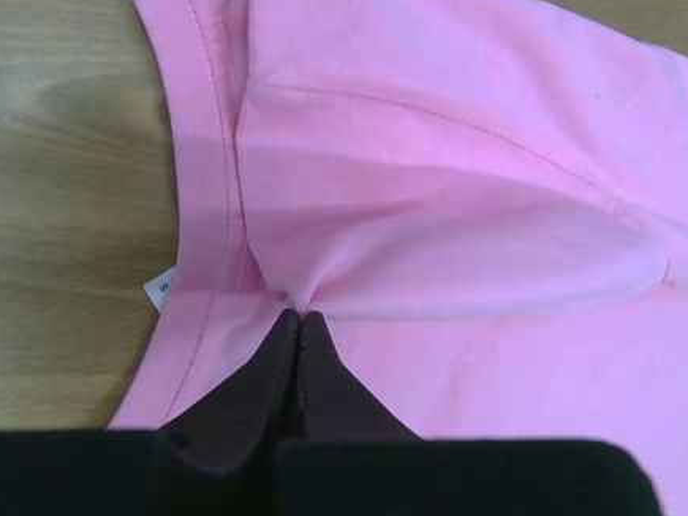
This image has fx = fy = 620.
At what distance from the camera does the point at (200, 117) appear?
202 millimeters
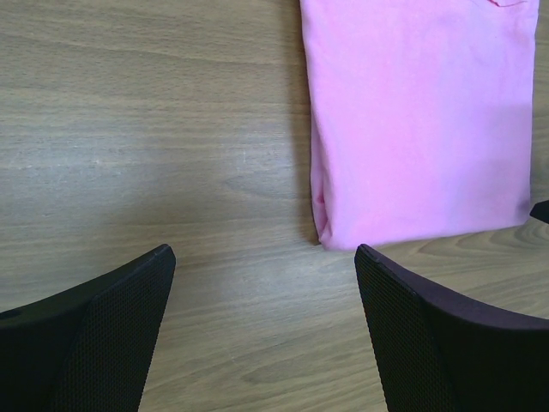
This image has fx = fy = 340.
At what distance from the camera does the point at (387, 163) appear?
250 millimeters
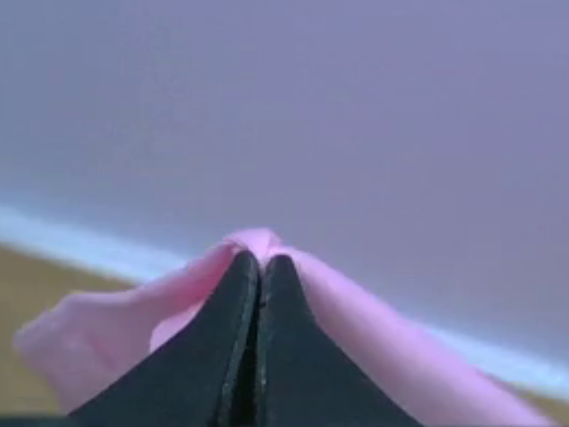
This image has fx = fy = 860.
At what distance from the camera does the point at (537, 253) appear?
710 millimeters
